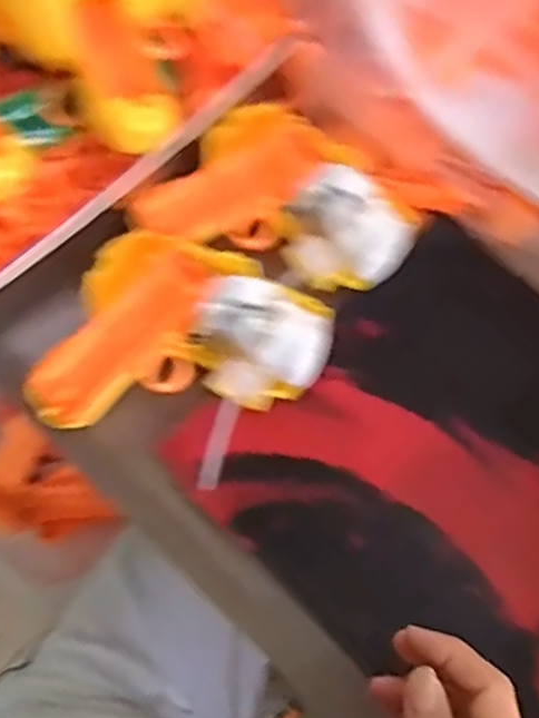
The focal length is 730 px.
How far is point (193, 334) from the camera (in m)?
0.388
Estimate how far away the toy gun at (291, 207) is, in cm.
44.2
